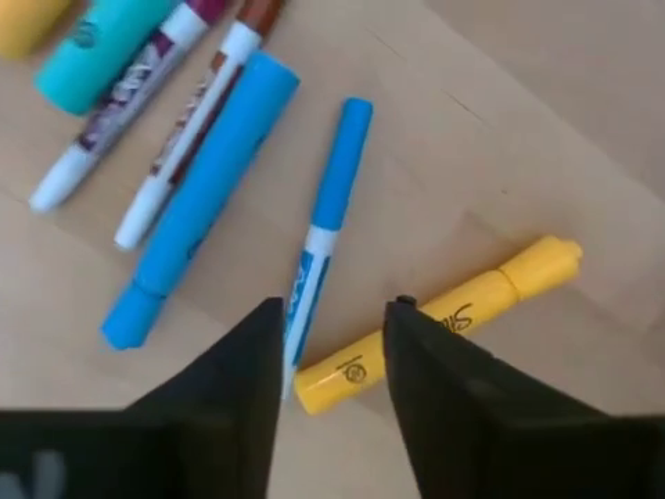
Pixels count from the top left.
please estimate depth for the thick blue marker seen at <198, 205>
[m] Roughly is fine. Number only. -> 0.16
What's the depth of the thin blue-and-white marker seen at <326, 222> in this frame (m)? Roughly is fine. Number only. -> 0.17
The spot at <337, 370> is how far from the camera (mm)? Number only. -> 181
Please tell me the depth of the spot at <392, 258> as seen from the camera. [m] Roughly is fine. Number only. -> 0.19
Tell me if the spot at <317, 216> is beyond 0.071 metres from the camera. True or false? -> true
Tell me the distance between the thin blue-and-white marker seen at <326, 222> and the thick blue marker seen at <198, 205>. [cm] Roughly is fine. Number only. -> 5
